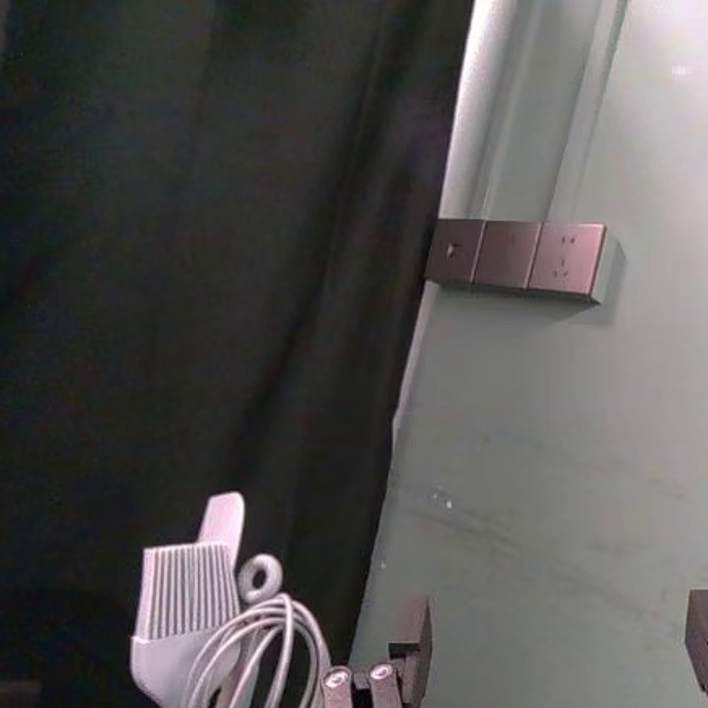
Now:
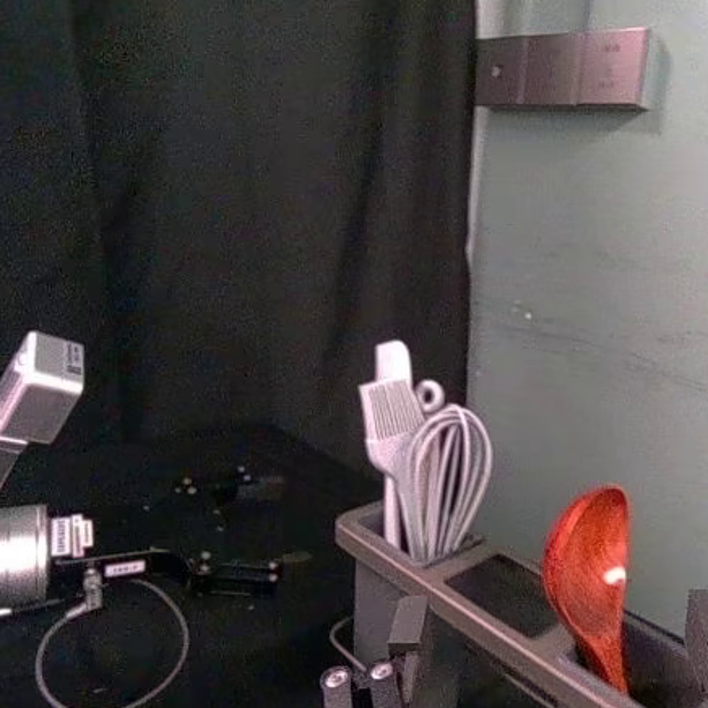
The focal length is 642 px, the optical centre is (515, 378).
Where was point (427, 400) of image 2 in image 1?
[257, 583]
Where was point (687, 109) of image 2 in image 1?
[639, 306]
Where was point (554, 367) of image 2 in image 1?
[471, 568]
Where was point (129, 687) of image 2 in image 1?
out of view
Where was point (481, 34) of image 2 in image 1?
[442, 214]
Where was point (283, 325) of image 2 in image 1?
[160, 479]
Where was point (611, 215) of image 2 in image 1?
[552, 404]
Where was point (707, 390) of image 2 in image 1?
[645, 615]
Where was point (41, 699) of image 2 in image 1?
out of view
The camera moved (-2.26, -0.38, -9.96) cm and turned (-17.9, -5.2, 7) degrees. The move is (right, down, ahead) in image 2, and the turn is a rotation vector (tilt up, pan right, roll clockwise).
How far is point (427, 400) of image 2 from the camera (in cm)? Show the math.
Same point in image 1: (257, 583)
Lens distortion: small
Without the rotation = (257, 583) rotated by (17.9, 5.2, -7) degrees = (347, 397)
Disparity in x = 347 - 427 = -80 px
Pixels from centre = 347 - 515 = -168 px
Depth = (focal length * move right - pixels from centre * move ahead) / disparity = (642 * (-2.26) - (-168) * (-9.96)) / (-80) = (-1450.92 - 1673.28) / (-80) = -3124.2 / (-80) = 39.1 cm
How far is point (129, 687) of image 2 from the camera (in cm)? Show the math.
Same point in image 1: out of view, so can't triangulate
Estimated depth: about 43.2 cm
